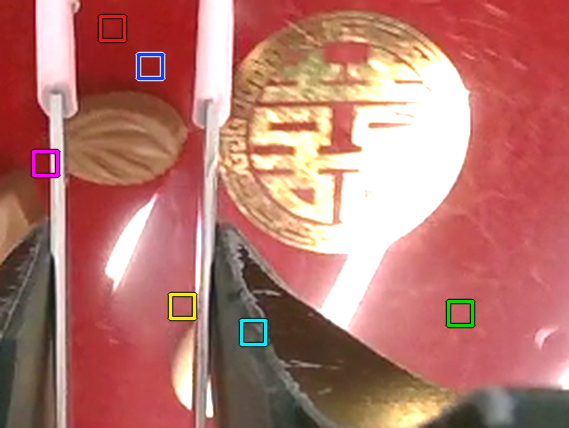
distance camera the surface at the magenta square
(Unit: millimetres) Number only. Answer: 226
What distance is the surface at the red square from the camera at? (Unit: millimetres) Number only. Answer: 216
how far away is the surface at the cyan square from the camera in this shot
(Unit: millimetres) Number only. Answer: 96
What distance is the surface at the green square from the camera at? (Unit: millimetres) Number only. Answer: 265
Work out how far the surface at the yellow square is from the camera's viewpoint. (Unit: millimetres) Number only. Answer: 251
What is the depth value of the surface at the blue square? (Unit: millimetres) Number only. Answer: 221
